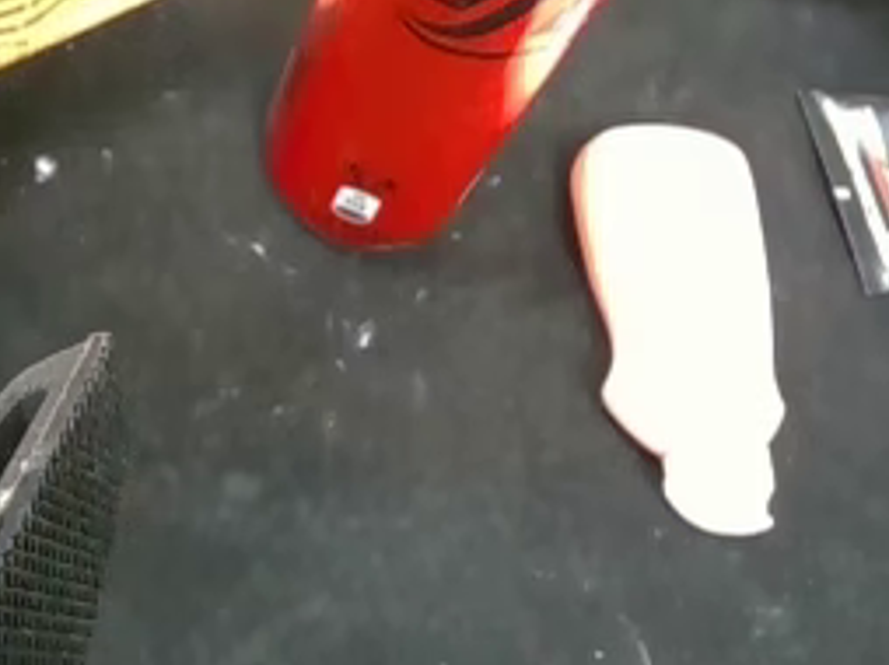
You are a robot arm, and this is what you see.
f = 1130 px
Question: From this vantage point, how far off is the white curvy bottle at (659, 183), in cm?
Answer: The camera is 31.8 centimetres from the white curvy bottle at (659, 183).

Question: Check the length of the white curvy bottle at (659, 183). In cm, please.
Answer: I make the white curvy bottle at (659, 183) about 11.6 centimetres.

